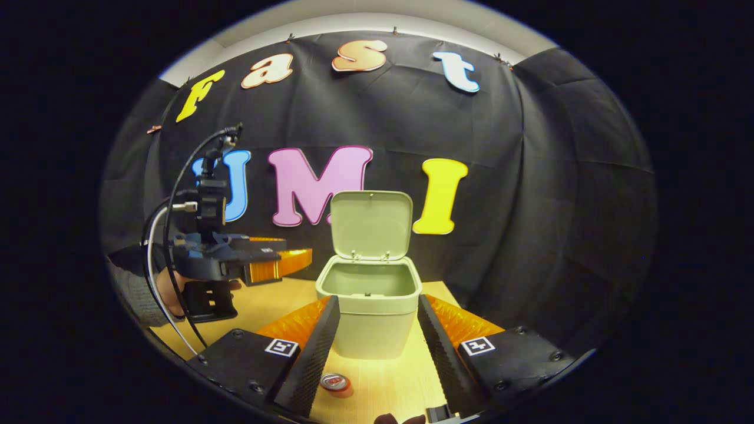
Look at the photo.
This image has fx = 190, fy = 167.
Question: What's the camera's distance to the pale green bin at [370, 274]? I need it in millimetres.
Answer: 505mm

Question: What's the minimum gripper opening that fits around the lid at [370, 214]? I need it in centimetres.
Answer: 19.2cm

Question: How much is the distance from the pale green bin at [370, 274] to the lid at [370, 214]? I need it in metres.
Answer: 0.199m

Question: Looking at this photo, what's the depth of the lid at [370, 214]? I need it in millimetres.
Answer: 444mm

